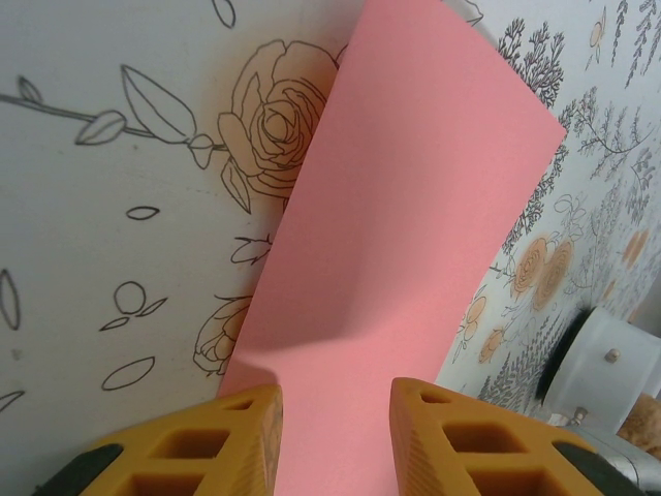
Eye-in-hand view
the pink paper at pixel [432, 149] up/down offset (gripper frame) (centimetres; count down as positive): -5.2
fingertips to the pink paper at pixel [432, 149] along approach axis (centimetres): 2.6
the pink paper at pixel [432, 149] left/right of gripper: right
